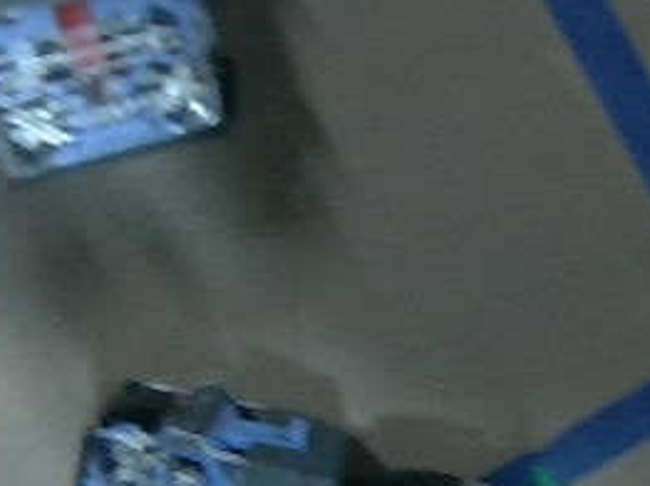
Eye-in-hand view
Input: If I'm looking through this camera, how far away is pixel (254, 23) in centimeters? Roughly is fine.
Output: 20 centimetres
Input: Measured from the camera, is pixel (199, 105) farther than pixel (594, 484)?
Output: no
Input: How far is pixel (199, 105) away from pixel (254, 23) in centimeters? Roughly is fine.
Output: 3 centimetres
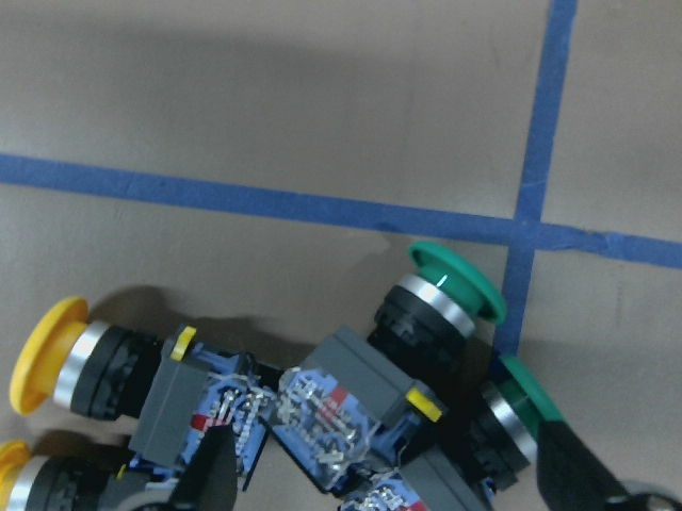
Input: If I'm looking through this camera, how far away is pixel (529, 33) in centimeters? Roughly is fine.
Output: 18 centimetres
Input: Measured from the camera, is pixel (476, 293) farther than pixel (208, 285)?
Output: no
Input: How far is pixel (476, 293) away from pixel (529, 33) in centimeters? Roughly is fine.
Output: 10 centimetres
